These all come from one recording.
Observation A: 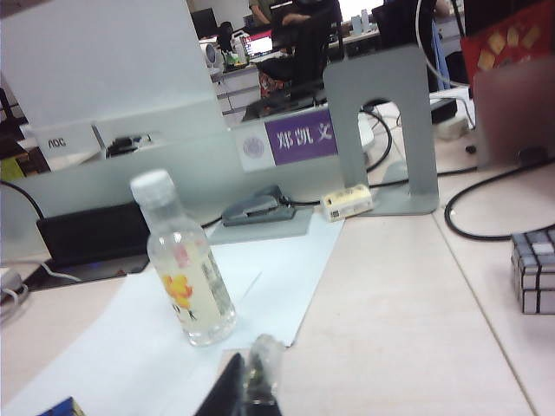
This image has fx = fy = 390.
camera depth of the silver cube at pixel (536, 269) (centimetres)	36.3
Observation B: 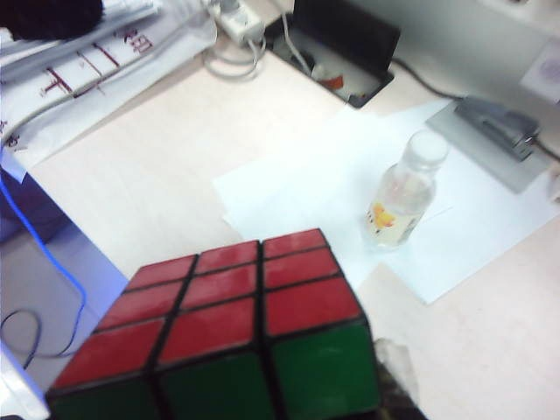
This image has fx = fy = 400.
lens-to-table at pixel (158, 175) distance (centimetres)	61.5
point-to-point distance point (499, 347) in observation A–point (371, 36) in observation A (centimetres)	327.8
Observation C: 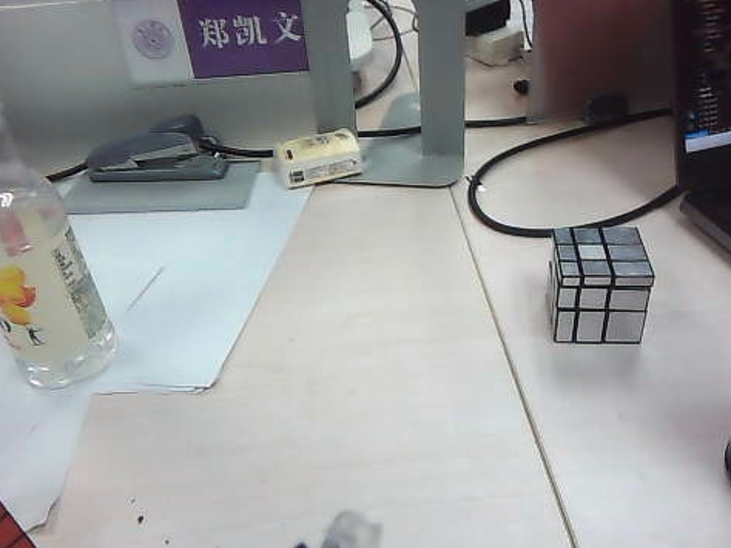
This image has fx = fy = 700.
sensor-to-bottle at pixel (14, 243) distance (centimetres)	41.9
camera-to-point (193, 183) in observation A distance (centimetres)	73.7
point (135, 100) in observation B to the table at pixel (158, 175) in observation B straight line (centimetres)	16.4
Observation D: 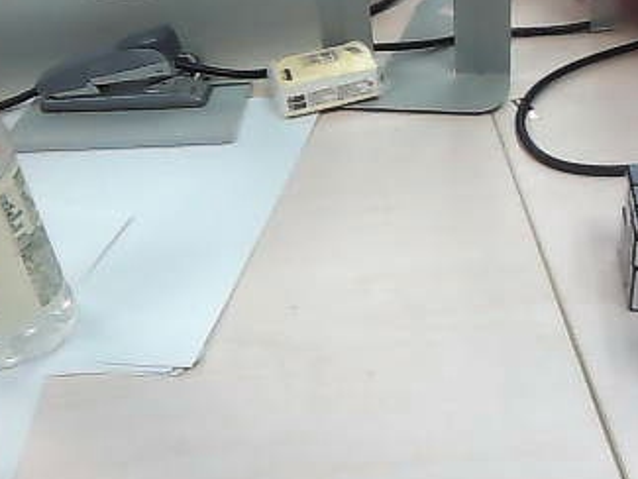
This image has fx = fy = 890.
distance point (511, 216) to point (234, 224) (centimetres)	17.6
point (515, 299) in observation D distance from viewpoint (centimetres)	48.9
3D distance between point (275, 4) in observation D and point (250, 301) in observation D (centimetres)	29.6
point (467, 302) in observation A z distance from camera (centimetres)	41.9
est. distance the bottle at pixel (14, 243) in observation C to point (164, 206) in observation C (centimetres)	25.4
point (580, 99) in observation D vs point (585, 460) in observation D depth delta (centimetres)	25.5
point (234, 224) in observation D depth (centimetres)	57.9
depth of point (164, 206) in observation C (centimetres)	66.8
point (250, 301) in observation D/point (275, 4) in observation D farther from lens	point (275, 4) in observation D
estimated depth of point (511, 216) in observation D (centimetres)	54.9
